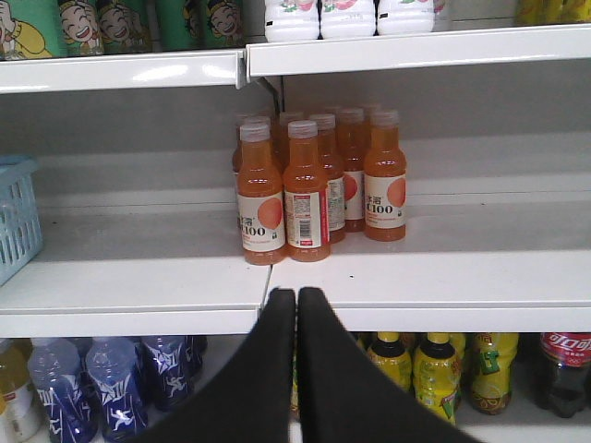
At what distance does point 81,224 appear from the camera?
84.6cm

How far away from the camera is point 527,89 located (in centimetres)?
77.4

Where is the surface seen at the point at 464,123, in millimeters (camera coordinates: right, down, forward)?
(297, -148, 802)

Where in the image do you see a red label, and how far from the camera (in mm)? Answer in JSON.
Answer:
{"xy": [570, 347], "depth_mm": 688}

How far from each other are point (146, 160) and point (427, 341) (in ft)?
1.912

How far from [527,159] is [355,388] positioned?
0.846 metres

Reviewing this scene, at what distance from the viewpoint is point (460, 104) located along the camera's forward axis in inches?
31.19

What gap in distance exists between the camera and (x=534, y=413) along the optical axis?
29.43 inches

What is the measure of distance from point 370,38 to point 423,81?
1.282ft

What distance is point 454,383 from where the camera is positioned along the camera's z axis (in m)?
0.646

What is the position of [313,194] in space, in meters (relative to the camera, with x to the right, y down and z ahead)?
(0.026, -0.018, 0.621)

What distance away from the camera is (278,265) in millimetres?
650

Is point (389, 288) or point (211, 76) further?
point (389, 288)

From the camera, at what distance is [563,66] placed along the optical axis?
0.755 meters

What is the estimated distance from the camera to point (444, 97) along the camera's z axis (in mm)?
791

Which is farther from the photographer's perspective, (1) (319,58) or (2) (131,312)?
(2) (131,312)

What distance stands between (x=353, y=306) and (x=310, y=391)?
47.6 cm

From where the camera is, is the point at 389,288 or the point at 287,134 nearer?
the point at 389,288
